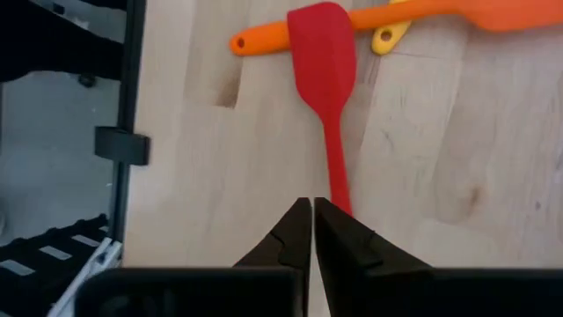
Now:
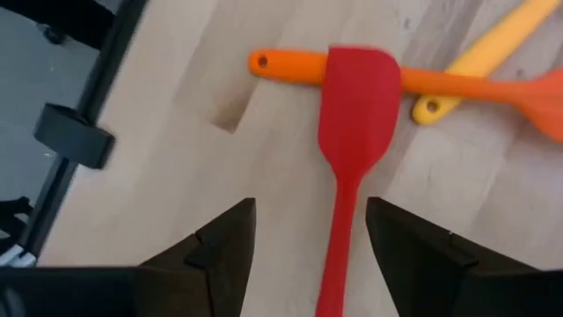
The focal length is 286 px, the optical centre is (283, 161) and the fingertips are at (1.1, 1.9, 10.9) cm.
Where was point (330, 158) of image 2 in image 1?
[312, 105]
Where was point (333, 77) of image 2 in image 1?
[296, 37]
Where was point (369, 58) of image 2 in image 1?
[319, 11]
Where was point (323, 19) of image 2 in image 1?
out of view
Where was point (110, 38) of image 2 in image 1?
[125, 63]
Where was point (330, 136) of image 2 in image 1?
[307, 87]
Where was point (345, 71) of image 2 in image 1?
[303, 29]
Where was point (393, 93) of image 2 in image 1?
[347, 35]
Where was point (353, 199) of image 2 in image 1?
[338, 132]
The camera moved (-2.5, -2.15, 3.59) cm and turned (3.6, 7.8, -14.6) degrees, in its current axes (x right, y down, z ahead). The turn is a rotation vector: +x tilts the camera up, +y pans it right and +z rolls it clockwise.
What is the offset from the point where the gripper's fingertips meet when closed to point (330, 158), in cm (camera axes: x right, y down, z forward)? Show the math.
Same point in image 1: (312, 105)
Lens distortion: small
Corrected for the turn = (312, 105) rotated by (-3.6, -7.8, 14.6) degrees = (284, 128)
Parallax in x = 284 - 330 = -46 px
Pixels from centre = 284 - 283 = 1 px
Depth = (focal length * move right - pixels from centre * move ahead) / parallax = (286 * (-2.5) - 1 * 3.59) / (-46) = (-715 - 3.59) / (-46) = -718.59 / (-46) = 15.6 cm
Right of the camera = (x - centre x) * depth / focal length = (330 - 283) * 15.6 / 286 = 2.6 cm
Down from the camera = (y - centre y) * depth / focal length = (158 - 161) * 15.6 / 286 = -0.2 cm
Offset = (right, down, depth) - fingertips = (2.6, -0.2, 15.6) - (1.1, 1.9, 10.9) = (1.5, -2.1, 4.7) cm
Would closing now pinch that exact spot? no
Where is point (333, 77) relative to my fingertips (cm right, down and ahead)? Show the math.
Same point in image 1: (296, 37)
Lens distortion: small
Corrected for the turn = (296, 37) rotated by (-3.6, -7.8, 14.6) degrees = (285, 60)
Parallax in x = 285 - 333 = -48 px
Pixels from centre = 285 - 283 = 2 px
Depth = (focal length * move right - pixels from centre * move ahead) / parallax = (286 * (-2.5) - 2 * 3.59) / (-48) = (-715 - 7.18) / (-48) = -722.18 / (-48) = 15.0 cm
Right of the camera = (x - centre x) * depth / focal length = (333 - 283) * 15.0 / 286 = 2.6 cm
Down from the camera = (y - centre y) * depth / focal length = (77 - 161) * 15.0 / 286 = -4.4 cm
Offset = (right, down, depth) - fingertips = (2.6, -4.4, 15.0) - (1.1, 1.9, 10.9) = (1.5, -6.3, 4.1) cm
Would closing now pinch that exact spot? no
